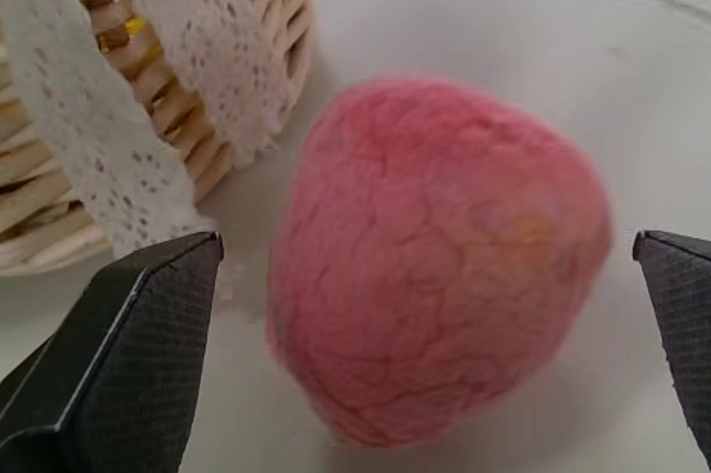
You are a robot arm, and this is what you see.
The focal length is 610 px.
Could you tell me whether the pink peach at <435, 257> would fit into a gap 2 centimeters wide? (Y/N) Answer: N
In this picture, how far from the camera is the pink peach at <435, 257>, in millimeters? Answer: 85
